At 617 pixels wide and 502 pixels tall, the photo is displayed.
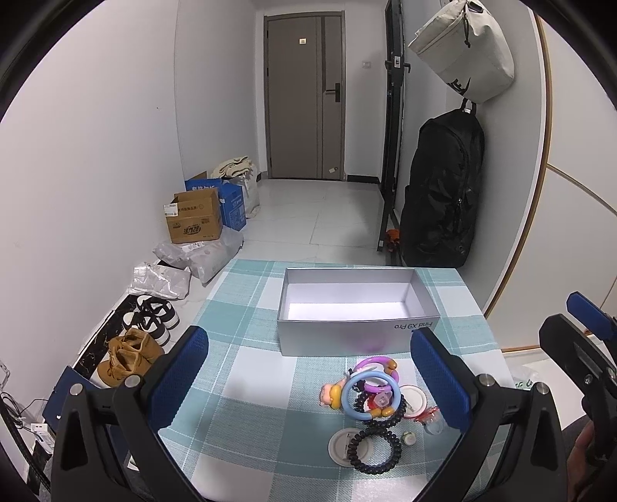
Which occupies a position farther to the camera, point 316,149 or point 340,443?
point 316,149

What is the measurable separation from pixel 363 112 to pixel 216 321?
2.434 metres

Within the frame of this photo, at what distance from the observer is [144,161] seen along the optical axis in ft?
2.747

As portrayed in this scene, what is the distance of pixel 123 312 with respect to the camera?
0.767 m

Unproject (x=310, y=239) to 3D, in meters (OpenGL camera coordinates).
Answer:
(0.013, 0.136, -1.384)

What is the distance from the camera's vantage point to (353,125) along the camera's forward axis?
210.8 centimetres

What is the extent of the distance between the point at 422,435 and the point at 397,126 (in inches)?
41.81

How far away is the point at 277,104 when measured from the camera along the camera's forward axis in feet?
6.818

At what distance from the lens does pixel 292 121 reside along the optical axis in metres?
2.174

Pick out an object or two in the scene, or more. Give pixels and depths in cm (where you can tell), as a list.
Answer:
- black backpack [443, 189]: 46.1 cm
- purple bracelet [375, 360]
- closed door [304, 100]: 202.7 cm
- blue bracelet [355, 390]
- beige bag [467, 50]
- checked tablecloth [246, 386]: 23.1 cm

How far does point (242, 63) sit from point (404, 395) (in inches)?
96.50

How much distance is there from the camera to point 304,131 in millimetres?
2222

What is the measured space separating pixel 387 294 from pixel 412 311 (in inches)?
1.75

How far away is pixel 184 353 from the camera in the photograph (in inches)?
3.19

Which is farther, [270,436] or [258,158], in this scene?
[258,158]

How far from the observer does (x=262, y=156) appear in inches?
94.57

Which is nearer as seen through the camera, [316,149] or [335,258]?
[335,258]

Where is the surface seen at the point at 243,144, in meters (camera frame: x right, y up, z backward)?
(-0.601, 1.105, -1.962)
